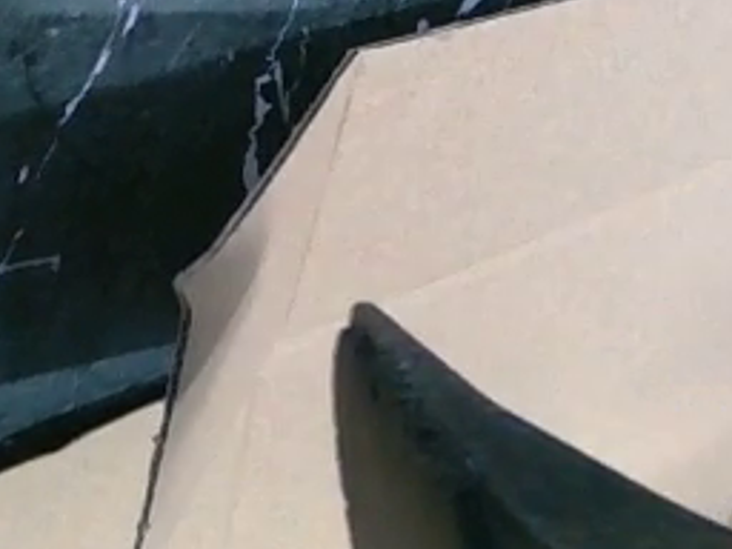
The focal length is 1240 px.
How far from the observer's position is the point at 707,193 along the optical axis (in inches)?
11.89

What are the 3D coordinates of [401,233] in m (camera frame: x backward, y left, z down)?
(-0.222, -0.005, -0.008)

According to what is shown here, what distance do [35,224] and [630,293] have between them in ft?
0.586

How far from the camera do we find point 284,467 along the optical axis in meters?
0.244

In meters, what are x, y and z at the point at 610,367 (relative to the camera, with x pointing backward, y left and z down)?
(-0.325, -0.059, 0.022)

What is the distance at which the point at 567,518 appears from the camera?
0.082 meters

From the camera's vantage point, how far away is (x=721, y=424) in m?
0.414

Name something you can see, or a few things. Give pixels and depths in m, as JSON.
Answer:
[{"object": "sheet", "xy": [699, 195], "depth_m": 0.300}]

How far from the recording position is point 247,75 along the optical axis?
17.2 cm

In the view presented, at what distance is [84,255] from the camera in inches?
6.71

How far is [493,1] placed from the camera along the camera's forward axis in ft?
0.665

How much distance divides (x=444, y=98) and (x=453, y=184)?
22 millimetres

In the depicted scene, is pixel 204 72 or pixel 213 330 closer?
pixel 204 72

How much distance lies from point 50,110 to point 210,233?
42mm

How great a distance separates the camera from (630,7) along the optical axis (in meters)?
0.229

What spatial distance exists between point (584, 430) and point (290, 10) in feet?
0.636

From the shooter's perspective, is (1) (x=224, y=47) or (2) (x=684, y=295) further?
(2) (x=684, y=295)

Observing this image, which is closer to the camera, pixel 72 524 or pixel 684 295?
pixel 72 524
